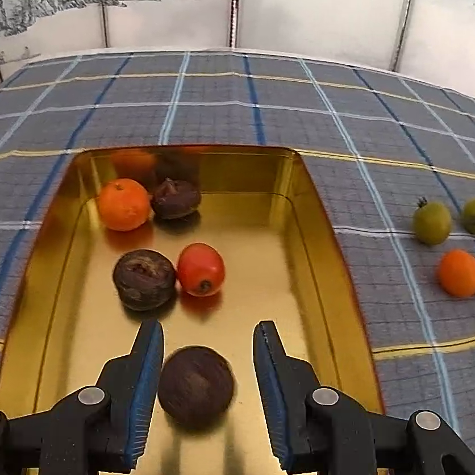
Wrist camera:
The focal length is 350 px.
**In a list sorted by increasing x-coordinate, would an object exactly at the image centre come before or after the dark brown wrinkled fruit at (142,273)?
Options: before | after**
after

**Say someone nudges the dark brown wrinkled fruit at (142,273) straight away from the middle of the picture. Would it slide left or right?
Options: left | right**
left

